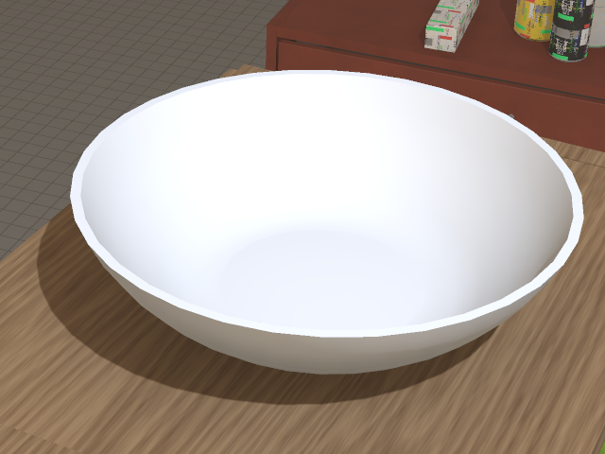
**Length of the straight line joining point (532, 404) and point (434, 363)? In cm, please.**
~3 cm

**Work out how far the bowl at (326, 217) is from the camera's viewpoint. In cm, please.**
About 48 cm from the camera.

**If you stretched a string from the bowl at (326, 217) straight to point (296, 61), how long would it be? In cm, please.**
Roughly 160 cm in a straight line.

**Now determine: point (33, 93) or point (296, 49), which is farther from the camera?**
I think point (33, 93).

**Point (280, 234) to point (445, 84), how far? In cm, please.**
Just about 155 cm.

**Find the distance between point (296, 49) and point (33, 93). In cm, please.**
Estimated: 115 cm.

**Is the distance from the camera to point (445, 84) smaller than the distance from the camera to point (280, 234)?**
no

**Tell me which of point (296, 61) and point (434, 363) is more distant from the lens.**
Point (296, 61) is deeper.

